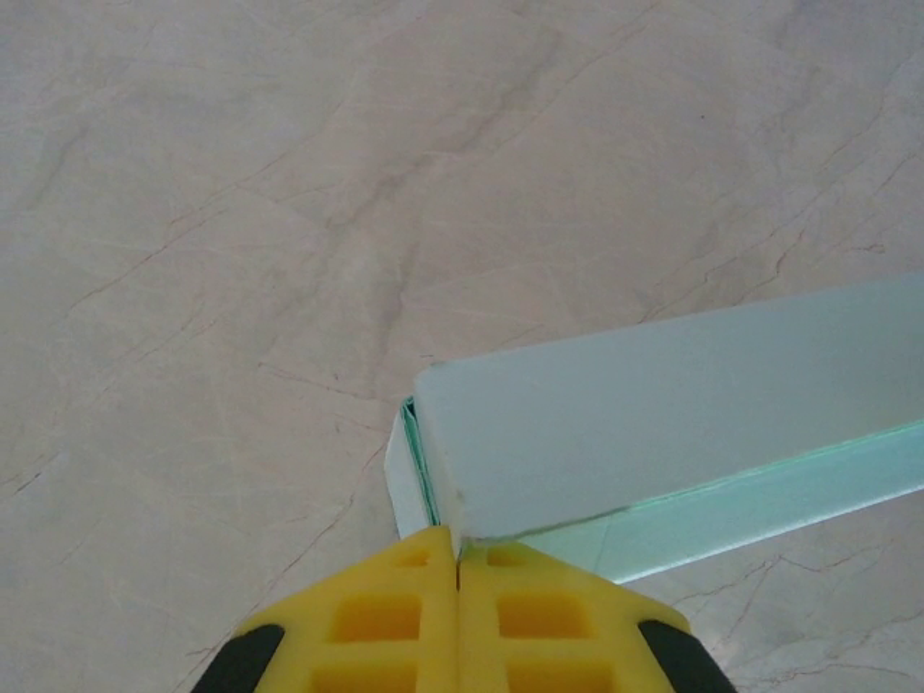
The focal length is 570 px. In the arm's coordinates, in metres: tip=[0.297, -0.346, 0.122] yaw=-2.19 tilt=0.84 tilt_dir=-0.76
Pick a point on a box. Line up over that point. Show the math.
Box: pixel (679, 419)
Where the gripper would land: (410, 567)
Error right in the image ~ 0.036 m
Error up in the image ~ 0.022 m
Image right, in the arm's axes = (cos(yaw), sin(yaw)) = (cos(-2.19), sin(-2.19)) = (-0.580, -0.814)
Image up, in the arm's axes = (-sin(yaw), cos(yaw)) = (0.814, -0.580)
Move = error right * image right + error up * image up = 0.036 * (-0.580, -0.814) + 0.022 * (0.814, -0.580) = (-0.003, -0.042) m
Goal = tip + move = (0.297, -0.346) + (-0.003, -0.042) = (0.294, -0.388) m
Length of the move = sqrt((-0.003)**2 + (-0.042)**2) = 0.042 m
Lined up before the move (within 0.02 m)? 0.042 >= 0.02, so no
